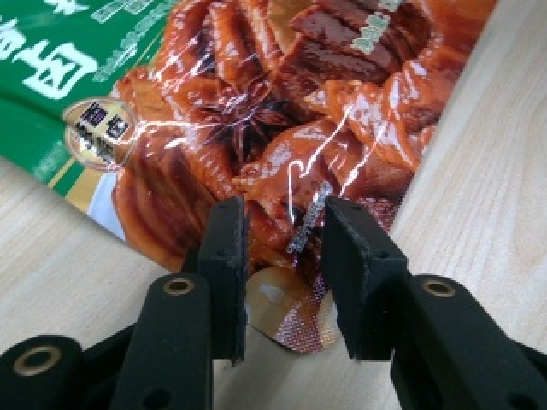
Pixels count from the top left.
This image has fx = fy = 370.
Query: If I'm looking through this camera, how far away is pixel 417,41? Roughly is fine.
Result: Approximately 6in.
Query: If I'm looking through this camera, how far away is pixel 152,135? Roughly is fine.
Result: Approximately 5in.
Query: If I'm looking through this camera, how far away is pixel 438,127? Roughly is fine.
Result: Approximately 5in.
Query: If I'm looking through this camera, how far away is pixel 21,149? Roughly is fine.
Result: Approximately 5in.
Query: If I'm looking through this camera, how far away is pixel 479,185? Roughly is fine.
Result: Approximately 5in.
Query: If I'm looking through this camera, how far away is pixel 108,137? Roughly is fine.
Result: Approximately 5in.
